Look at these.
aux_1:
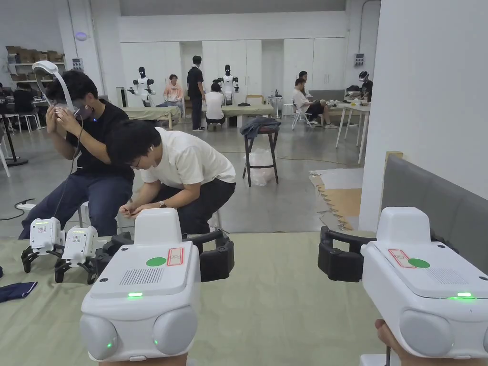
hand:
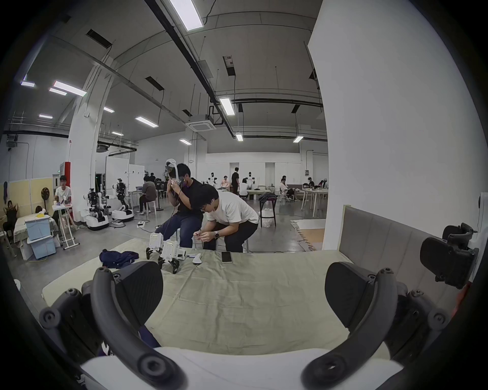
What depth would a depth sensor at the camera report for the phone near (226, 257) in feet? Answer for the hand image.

Approx. 3.3 ft

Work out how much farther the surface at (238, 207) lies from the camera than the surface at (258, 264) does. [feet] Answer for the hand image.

Approx. 1.3 ft

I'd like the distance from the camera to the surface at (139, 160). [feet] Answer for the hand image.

Approx. 28.1 ft

